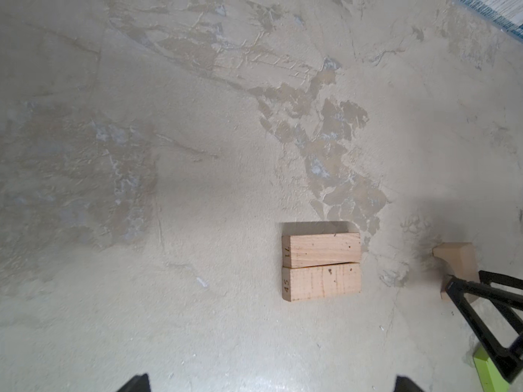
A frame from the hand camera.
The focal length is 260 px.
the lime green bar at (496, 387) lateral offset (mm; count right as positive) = +285
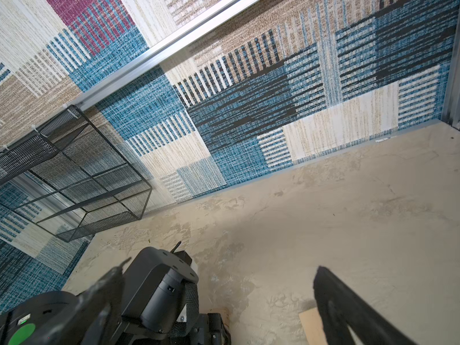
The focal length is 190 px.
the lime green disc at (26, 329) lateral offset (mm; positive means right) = -141
